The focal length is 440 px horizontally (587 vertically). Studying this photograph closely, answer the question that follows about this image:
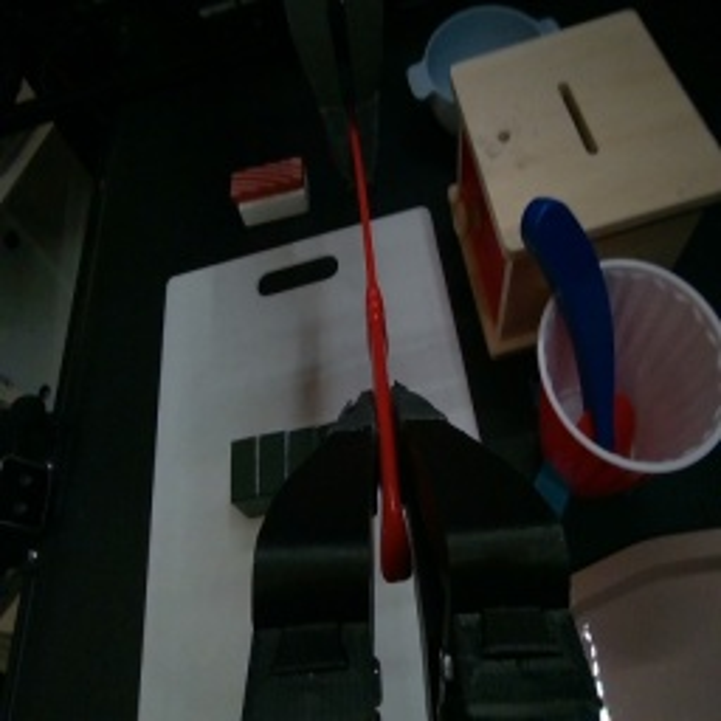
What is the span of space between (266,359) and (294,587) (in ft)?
1.082

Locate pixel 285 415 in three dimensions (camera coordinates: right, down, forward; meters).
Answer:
(-0.065, 0.034, 0.368)

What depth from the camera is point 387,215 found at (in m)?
0.432

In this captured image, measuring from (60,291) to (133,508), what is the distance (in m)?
0.211

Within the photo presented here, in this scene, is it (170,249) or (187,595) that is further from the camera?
(170,249)

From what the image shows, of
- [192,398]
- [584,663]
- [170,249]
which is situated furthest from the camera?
[170,249]

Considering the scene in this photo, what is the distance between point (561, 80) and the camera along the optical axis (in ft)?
1.021

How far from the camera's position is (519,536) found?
73 millimetres

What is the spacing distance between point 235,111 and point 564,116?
0.384 meters

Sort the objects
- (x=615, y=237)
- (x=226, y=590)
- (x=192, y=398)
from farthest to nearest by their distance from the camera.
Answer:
1. (x=192, y=398)
2. (x=226, y=590)
3. (x=615, y=237)

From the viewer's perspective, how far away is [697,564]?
279mm

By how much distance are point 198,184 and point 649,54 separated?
425 mm

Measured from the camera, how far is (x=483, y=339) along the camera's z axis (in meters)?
0.368

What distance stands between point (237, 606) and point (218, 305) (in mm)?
208

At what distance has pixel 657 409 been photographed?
0.898ft

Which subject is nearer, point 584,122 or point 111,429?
point 584,122

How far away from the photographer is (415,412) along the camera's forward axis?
116 mm

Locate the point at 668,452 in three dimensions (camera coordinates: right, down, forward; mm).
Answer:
(175, 39, 250)

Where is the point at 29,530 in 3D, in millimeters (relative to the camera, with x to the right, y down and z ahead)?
(-266, 101, 347)

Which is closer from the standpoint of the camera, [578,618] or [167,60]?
[578,618]

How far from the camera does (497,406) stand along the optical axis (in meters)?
0.345

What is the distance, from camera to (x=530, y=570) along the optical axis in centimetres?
7.2

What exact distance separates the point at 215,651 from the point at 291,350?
0.185 metres
